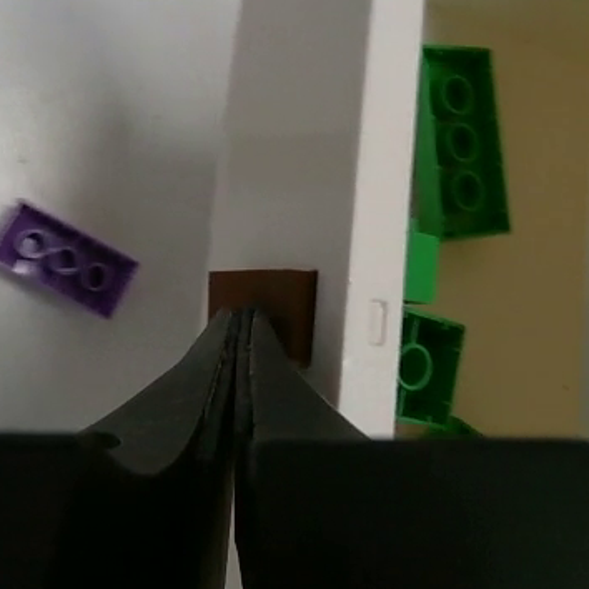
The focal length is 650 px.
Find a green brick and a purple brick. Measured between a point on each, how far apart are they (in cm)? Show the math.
Green brick: at (460, 178), depth ~ 19.5 cm
Purple brick: at (39, 247), depth ~ 30.0 cm
Difference in the image plane ~ 16.4 cm
Depth difference = 30.0 - 19.5 = 10.5 cm
Distance = sqrt(difference in the image plane**2 + depth difference**2) = sqrt(16.4**2 + 10.5**2) = 19.5 cm
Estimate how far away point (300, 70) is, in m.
0.151
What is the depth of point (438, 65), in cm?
19.5
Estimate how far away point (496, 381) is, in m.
0.208
